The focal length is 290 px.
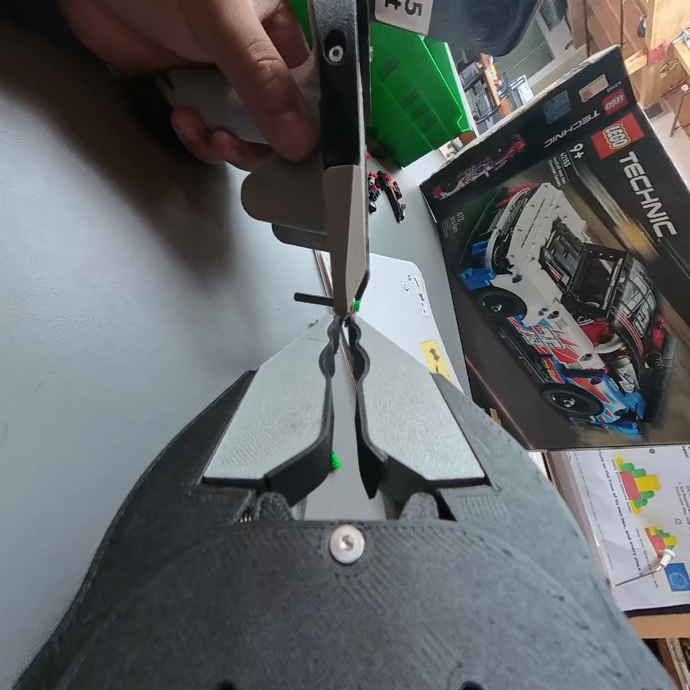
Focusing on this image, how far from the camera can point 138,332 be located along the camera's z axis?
13.2cm

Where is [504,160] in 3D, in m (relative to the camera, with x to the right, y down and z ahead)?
(0.234, -0.272, 0.426)

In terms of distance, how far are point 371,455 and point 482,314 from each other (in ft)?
1.349

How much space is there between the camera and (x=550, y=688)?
3.6 centimetres

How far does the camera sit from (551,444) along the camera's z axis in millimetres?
338

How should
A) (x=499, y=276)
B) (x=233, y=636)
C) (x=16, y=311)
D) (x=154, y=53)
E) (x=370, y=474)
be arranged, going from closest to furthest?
(x=233, y=636)
(x=370, y=474)
(x=16, y=311)
(x=154, y=53)
(x=499, y=276)

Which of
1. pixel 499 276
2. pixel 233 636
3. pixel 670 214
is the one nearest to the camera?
pixel 233 636

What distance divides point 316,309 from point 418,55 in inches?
12.12

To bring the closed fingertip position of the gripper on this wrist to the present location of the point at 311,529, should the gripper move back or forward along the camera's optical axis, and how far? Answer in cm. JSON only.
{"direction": "back", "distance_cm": 10.1}

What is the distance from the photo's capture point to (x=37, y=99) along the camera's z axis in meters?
0.128

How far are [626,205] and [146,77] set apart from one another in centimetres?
47.0

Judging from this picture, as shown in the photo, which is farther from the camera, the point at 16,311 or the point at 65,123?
the point at 65,123

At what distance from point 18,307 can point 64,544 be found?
8.5cm

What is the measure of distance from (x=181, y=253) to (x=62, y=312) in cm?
6.1

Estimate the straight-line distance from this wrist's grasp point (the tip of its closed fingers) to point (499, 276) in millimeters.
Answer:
359

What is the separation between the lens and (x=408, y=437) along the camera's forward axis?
7.4 cm

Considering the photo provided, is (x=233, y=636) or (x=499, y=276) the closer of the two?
(x=233, y=636)

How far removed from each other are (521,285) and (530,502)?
41.1 centimetres

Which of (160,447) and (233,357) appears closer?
(160,447)

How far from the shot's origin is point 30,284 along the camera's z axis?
0.360 feet

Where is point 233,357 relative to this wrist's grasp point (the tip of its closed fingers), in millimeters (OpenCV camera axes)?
(-62, 21, 9)

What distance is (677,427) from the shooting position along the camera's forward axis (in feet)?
0.905

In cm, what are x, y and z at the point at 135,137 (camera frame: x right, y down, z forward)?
(-11.3, -11.2, 15.6)

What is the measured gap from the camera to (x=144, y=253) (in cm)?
14.3

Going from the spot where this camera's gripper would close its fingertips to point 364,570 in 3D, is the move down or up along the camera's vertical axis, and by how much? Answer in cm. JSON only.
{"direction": "down", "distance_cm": 5.0}

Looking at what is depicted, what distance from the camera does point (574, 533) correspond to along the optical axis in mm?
55

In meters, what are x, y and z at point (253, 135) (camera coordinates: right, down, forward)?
(-0.048, -0.110, 0.152)
